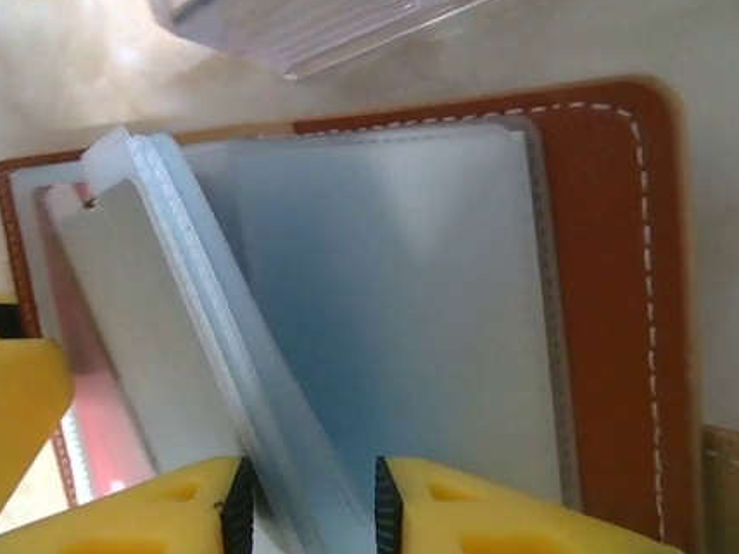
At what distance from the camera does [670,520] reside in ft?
0.33

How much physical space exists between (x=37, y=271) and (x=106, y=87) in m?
0.05

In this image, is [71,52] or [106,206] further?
[71,52]

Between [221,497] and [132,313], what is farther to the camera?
[132,313]

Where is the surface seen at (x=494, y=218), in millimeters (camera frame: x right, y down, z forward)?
(17, -8, 97)

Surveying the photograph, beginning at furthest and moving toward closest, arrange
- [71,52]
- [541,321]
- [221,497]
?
[71,52], [541,321], [221,497]

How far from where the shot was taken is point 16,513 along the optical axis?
21.5 cm

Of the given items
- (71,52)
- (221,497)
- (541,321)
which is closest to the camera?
(221,497)

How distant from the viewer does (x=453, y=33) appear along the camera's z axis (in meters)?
0.10

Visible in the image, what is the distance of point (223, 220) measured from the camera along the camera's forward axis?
0.12m

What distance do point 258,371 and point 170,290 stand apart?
0.02 metres

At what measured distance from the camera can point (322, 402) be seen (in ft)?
0.39

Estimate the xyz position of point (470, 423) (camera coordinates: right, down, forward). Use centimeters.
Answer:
(1.5, 2.2, 10.8)

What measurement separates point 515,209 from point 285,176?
38mm

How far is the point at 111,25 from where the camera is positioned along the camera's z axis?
5.42 inches

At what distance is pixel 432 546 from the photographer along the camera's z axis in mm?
69

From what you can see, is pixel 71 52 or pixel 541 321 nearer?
pixel 541 321

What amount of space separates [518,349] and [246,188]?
0.05 metres

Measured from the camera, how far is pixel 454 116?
10.4 cm

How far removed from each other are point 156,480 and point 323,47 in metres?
0.07

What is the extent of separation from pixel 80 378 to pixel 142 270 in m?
0.06

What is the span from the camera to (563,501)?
0.346 ft

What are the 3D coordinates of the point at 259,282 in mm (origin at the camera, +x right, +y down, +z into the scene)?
(-19, 1, 119)
